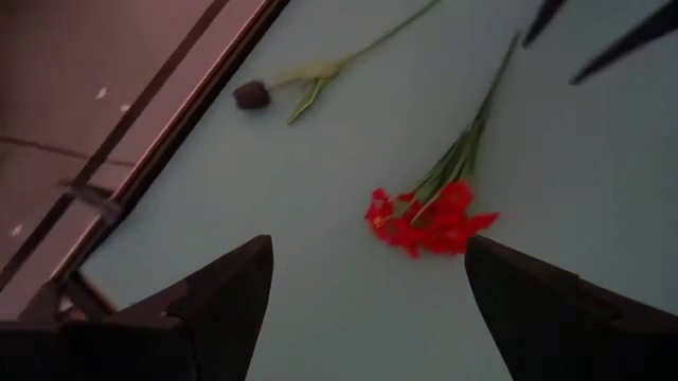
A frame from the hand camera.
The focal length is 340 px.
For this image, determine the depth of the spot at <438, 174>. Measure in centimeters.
37.7
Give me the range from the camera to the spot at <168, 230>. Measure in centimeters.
43.6
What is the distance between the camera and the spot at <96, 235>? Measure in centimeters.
43.9
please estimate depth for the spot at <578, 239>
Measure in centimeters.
35.4
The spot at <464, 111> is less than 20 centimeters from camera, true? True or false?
false
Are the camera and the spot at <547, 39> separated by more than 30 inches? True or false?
false
